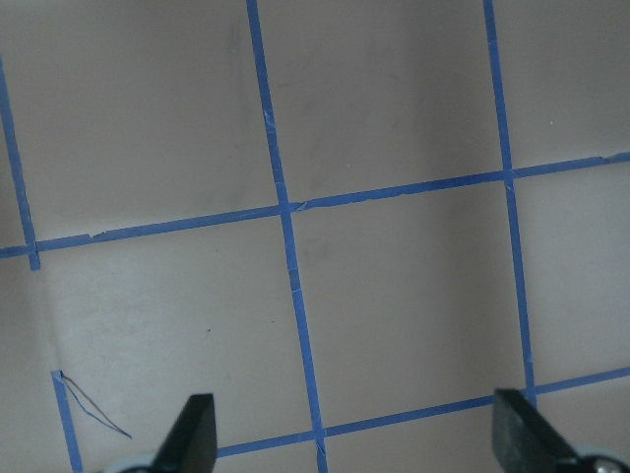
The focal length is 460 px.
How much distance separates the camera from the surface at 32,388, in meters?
0.452 meters
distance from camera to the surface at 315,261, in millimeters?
471 millimeters
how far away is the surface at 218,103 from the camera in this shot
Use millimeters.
449 millimeters
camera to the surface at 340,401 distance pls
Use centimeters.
48.5 centimeters
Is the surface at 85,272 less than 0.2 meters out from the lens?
No
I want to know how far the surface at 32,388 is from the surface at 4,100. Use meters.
0.281 meters
